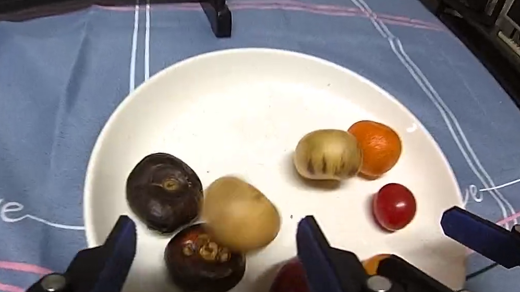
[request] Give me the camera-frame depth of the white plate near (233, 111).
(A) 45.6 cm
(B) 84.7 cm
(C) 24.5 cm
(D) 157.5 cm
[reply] (C) 24.5 cm
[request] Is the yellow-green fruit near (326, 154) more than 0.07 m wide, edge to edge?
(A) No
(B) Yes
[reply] (A) No
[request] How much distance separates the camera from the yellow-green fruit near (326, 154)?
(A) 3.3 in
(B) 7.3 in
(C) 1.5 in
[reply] (B) 7.3 in
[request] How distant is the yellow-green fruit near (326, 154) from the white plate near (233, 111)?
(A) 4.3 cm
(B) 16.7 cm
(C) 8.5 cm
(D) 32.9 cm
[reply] (C) 8.5 cm
